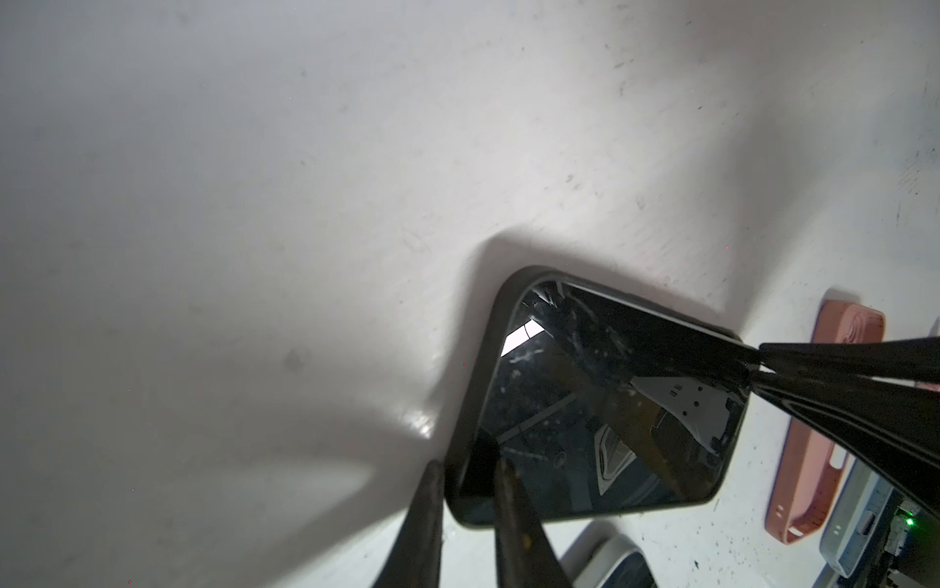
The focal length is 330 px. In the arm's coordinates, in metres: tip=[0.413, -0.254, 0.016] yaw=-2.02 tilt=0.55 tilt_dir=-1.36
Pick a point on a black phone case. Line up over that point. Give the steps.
Black phone case: at (478, 377)
Going straight down, the gripper lands at: (465, 477)
Offset right in the picture ≈ 0.004 m
Offset up in the picture ≈ 0.027 m
Picture right, in the arm's axes = (cos(yaw), sin(yaw)) = (cos(-2.02), sin(-2.02)) = (-0.434, -0.901)
Picture up, in the arm's axes = (-sin(yaw), cos(yaw)) = (0.901, -0.434)
Move = offset right · picture right + offset up · picture up = 0.004 · (-0.434, -0.901) + 0.027 · (0.901, -0.434) = (0.023, -0.015) m
Goal = tip + move = (0.413, -0.254) + (0.023, -0.015) = (0.436, -0.269) m
Length of the move = √(0.023² + (-0.015)²) = 0.027 m
Lined up to begin with (within 0.02 m)? 0.027 ≥ 0.02, so no
